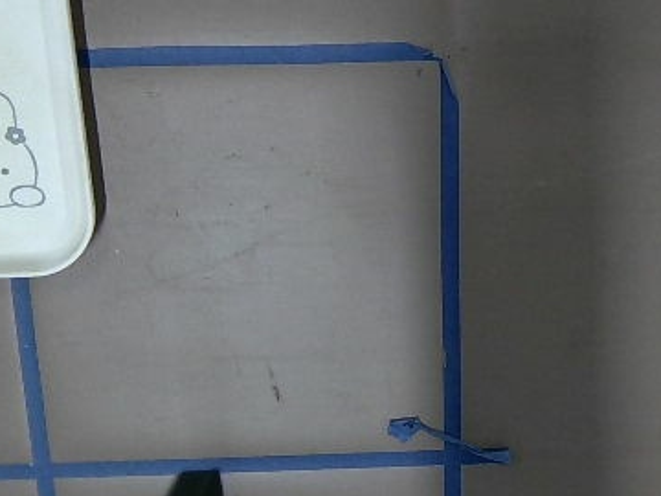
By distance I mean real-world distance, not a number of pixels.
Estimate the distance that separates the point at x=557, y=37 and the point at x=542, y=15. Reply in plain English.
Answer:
The real-world distance between the point at x=557, y=37 and the point at x=542, y=15 is approximately 14 millimeters.
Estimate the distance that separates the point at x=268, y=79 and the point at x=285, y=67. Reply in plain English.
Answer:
The real-world distance between the point at x=268, y=79 and the point at x=285, y=67 is approximately 11 millimeters.
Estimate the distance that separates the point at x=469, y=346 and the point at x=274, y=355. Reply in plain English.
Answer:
The real-world distance between the point at x=469, y=346 and the point at x=274, y=355 is approximately 112 millimeters.
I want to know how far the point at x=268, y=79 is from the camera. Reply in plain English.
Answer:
The camera sees the point at x=268, y=79 at a depth of 454 millimeters.
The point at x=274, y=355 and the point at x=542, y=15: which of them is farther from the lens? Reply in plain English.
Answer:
Between the point at x=274, y=355 and the point at x=542, y=15, the more distant from the lens is the point at x=274, y=355.
